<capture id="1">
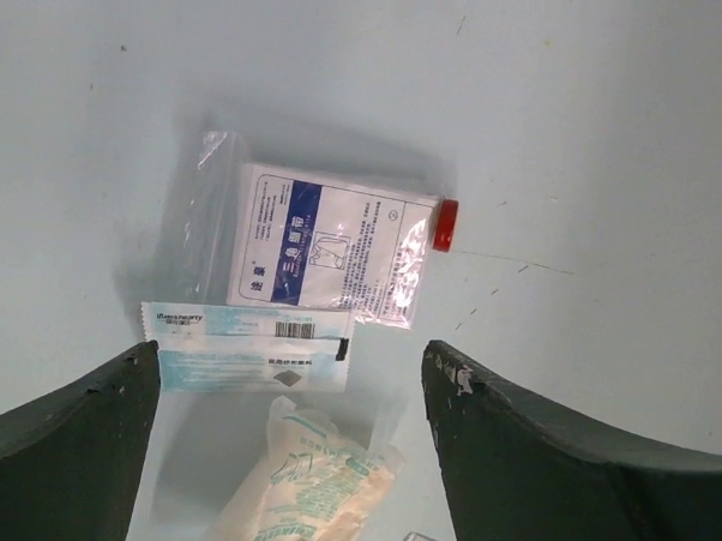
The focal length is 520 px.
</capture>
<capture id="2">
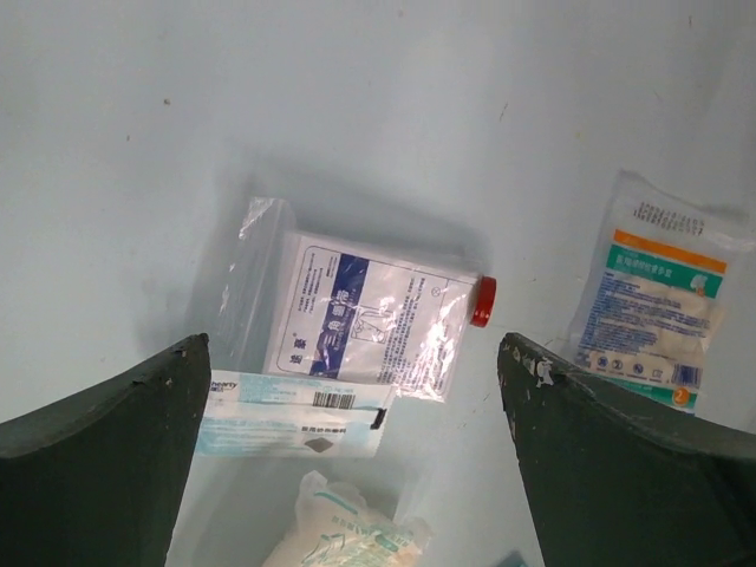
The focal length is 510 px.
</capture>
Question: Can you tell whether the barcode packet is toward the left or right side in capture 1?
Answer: left

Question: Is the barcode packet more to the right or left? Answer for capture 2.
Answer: right

